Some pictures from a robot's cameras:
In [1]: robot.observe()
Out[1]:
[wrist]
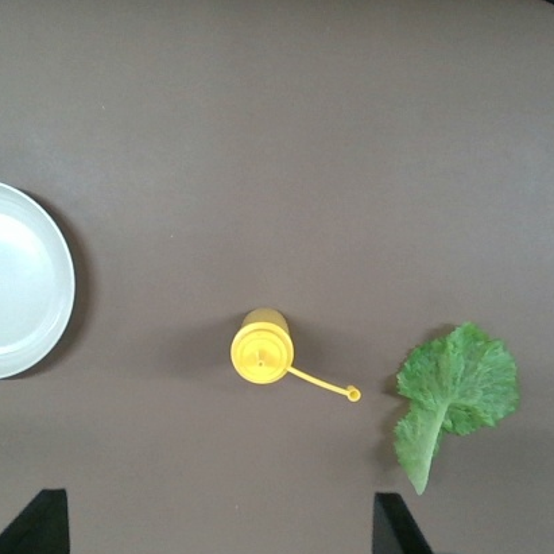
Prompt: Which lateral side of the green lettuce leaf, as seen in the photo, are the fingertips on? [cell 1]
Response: left

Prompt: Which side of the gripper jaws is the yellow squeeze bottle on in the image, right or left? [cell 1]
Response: right

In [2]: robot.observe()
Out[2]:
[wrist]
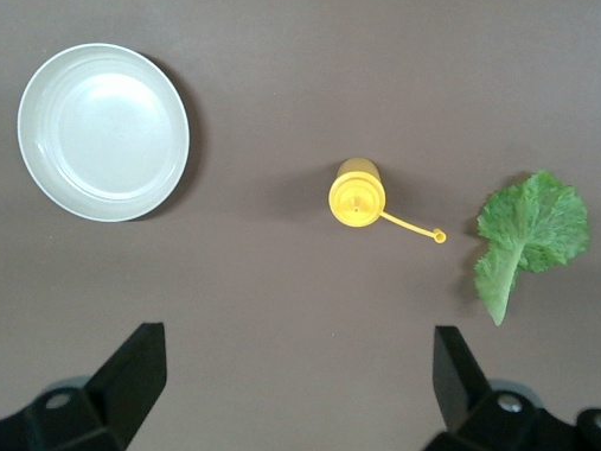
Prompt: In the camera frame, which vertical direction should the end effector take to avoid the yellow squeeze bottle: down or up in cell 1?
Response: down

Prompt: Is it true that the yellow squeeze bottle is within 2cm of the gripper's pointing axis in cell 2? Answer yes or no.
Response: no

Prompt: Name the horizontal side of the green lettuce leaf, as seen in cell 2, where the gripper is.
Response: left

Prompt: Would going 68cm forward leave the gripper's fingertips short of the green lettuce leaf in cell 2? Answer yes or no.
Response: no

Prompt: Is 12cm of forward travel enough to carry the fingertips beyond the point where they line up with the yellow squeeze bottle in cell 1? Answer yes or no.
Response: no

